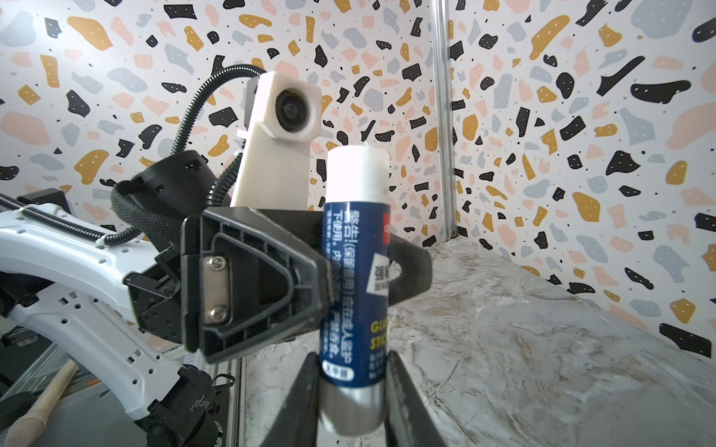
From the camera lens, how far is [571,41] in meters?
0.45

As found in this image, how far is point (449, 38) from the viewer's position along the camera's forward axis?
0.67 metres

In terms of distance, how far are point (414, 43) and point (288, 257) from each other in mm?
779

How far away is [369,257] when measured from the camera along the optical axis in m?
0.08

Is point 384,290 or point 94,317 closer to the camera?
point 384,290

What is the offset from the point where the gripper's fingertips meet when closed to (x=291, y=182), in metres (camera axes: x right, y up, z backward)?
(-0.036, 0.073, -0.060)

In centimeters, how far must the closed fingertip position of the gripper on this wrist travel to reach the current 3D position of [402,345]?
48.2

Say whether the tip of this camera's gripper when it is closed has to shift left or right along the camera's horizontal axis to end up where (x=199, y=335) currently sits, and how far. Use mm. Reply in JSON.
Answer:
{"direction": "left", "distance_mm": 68}

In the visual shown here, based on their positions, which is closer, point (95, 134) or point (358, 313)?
point (358, 313)

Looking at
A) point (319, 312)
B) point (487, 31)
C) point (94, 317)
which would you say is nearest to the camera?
point (319, 312)

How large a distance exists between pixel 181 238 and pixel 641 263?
0.68 metres

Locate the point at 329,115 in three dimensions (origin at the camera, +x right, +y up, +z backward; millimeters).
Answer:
(-61, 262, -662)

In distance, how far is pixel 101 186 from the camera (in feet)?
1.75

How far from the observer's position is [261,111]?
13.7 centimetres

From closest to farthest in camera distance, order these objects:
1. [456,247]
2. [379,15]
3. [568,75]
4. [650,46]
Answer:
[650,46], [568,75], [379,15], [456,247]

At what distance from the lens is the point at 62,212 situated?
274 mm

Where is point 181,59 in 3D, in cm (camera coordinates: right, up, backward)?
(-36.0, 32.1, -52.9)

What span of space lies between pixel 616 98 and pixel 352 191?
0.58 metres

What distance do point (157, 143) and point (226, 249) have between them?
23.62 inches

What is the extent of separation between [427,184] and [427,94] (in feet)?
0.83

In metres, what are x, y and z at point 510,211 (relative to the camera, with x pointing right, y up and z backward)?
(0.415, 0.023, -0.661)

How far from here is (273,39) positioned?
57.8 centimetres

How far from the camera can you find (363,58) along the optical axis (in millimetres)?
652

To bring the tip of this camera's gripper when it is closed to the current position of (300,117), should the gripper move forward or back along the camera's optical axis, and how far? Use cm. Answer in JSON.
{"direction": "forward", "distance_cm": 5.7}

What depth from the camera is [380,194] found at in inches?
3.27

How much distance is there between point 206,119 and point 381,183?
2.067ft

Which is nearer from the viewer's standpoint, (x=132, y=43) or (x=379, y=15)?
(x=132, y=43)
